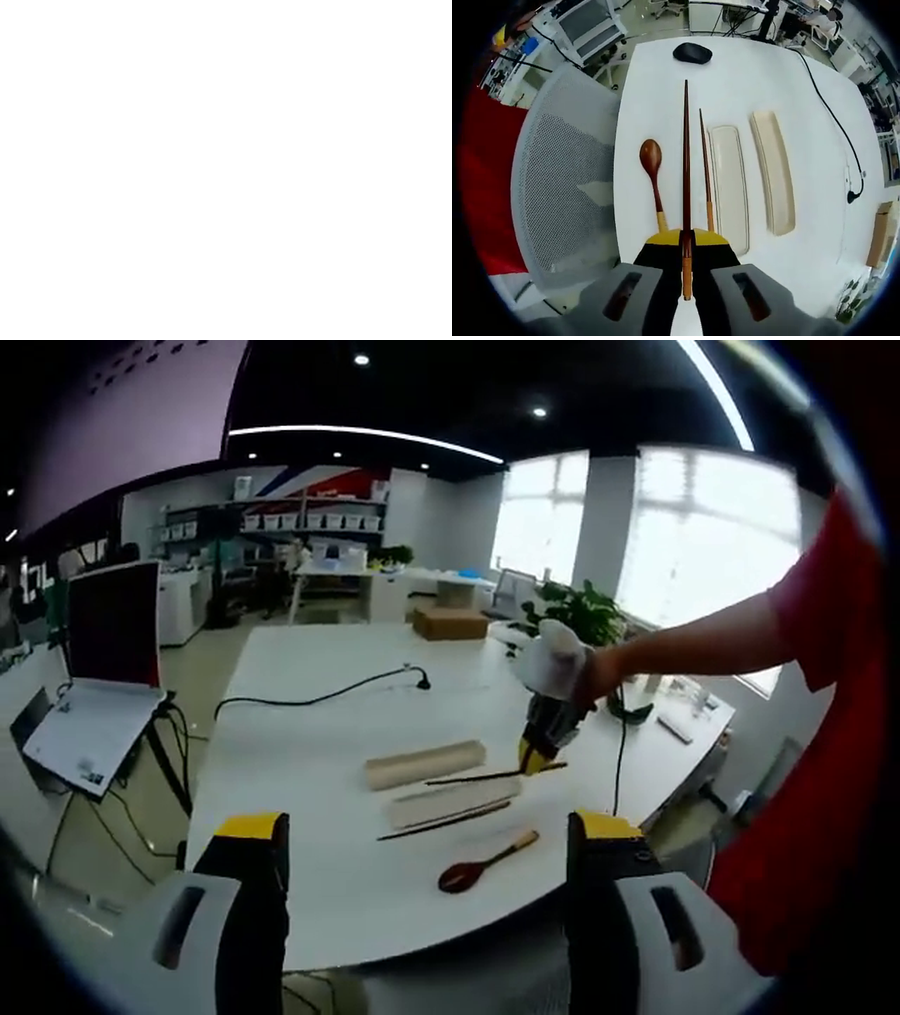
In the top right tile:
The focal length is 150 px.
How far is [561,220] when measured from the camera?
0.611 ft

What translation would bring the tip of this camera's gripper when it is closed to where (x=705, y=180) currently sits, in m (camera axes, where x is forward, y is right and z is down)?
(0.120, 0.027, -0.027)

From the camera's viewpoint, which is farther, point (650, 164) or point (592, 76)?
point (592, 76)

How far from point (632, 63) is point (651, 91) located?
138 millimetres

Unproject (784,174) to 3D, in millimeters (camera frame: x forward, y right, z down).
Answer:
(225, 187, 18)

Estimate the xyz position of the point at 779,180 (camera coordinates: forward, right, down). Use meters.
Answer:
(0.227, 0.174, 0.031)

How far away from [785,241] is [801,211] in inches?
2.65

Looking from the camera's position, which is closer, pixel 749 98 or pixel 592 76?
pixel 749 98

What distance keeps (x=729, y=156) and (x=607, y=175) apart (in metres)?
0.255

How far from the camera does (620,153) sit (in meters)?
0.271

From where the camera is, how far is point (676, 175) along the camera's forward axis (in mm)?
254

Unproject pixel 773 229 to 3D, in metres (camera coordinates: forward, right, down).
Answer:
(0.205, 0.158, 0.114)

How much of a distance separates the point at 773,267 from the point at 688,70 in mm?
475

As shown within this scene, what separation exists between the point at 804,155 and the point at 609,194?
44.0cm

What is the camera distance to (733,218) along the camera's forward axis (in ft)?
0.758

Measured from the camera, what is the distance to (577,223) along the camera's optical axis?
220 mm

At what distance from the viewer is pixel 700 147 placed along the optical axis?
26.1 cm

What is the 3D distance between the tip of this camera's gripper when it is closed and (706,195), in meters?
0.119

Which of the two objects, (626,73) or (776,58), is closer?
(776,58)

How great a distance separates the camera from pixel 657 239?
90mm

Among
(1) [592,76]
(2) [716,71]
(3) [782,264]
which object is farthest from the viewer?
(1) [592,76]

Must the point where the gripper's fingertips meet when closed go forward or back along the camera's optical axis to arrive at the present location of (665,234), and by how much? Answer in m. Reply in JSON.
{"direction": "back", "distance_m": 0.031}

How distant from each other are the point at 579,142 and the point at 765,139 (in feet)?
1.186

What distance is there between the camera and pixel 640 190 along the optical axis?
0.832ft

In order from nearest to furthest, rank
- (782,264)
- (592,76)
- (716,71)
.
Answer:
(782,264), (716,71), (592,76)

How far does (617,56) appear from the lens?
4.122 ft

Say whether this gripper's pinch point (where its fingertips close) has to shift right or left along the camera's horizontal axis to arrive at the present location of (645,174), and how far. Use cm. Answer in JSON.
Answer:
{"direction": "left", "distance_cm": 7.8}
